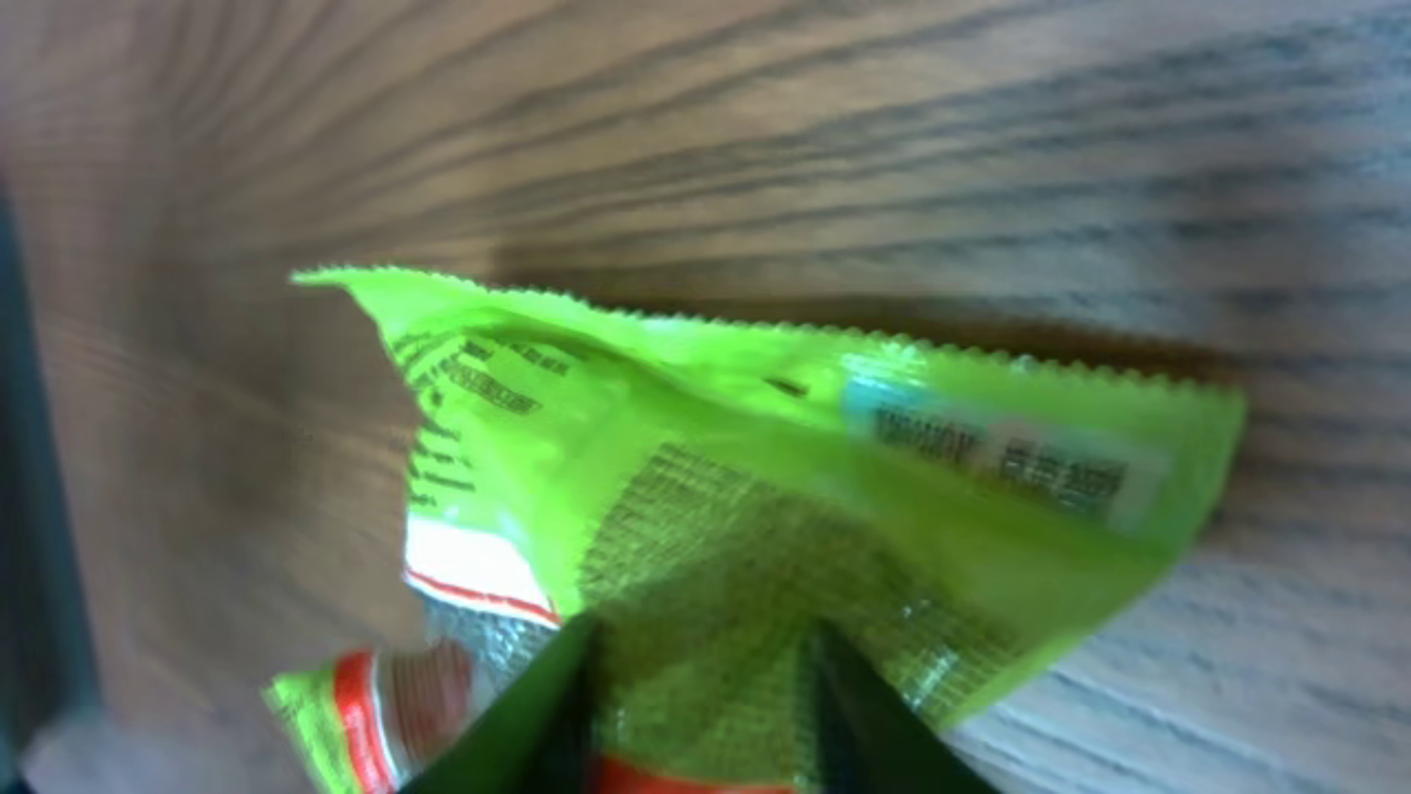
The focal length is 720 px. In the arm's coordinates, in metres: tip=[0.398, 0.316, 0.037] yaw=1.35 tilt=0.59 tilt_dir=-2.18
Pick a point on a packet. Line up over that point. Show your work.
Packet: at (717, 481)
Spot straight below the gripper: (697, 656)
Offset right in the image ≈ -0.006 m, ignoring height (the point only appears right of the landing spot because of the viewpoint)
Offset up in the image ≈ 0.019 m
Image right, in the arm's axes = (cos(yaw), sin(yaw)) = (cos(1.35), sin(1.35)) = (0.219, 0.976)
Image up, in the arm's axes = (-sin(yaw), cos(yaw)) = (-0.976, 0.219)
Move = offset right × image right + offset up × image up = -0.006 × (0.219, 0.976) + 0.019 × (-0.976, 0.219) = (-0.020, -0.002) m
Goal = tip + move = (0.398, 0.316) + (-0.020, -0.002) = (0.378, 0.314) m
Distance to move = √((-0.020)² + (-0.002)²) = 0.02010 m
Lined up before moving (within 0.02 m)? 0.02010 ≥ 0.02, so no
